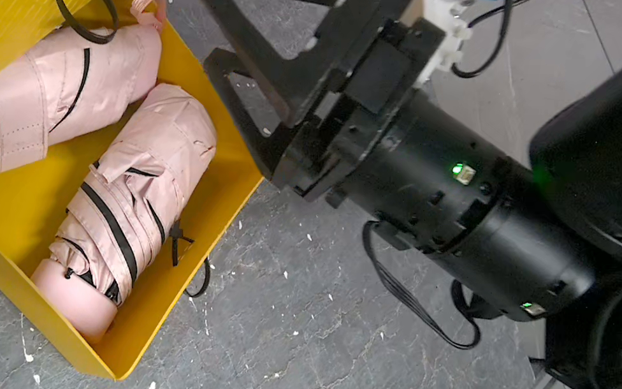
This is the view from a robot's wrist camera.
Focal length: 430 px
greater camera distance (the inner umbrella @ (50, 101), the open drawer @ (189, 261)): open drawer
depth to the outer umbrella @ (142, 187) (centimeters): 25.3
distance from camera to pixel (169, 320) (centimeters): 29.3
